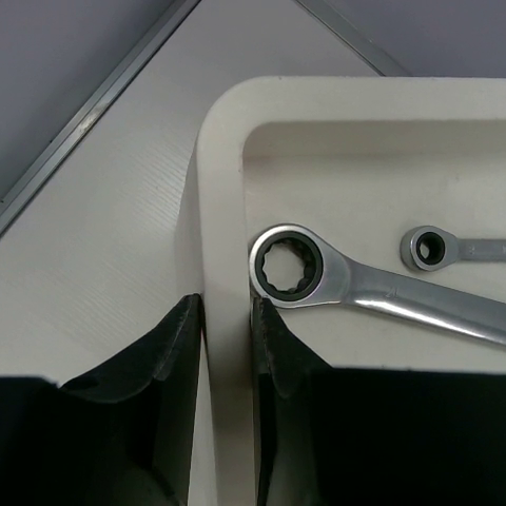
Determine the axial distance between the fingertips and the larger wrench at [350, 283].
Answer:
11 mm
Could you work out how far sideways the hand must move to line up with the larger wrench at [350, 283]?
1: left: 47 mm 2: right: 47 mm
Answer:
2
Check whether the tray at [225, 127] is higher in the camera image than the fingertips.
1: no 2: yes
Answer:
2
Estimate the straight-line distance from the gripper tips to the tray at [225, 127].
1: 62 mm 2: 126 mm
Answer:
1
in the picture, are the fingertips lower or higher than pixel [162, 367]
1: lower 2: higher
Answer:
2
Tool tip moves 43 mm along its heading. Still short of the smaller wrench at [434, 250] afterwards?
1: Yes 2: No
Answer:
2
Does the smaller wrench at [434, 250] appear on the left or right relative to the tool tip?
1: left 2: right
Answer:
2
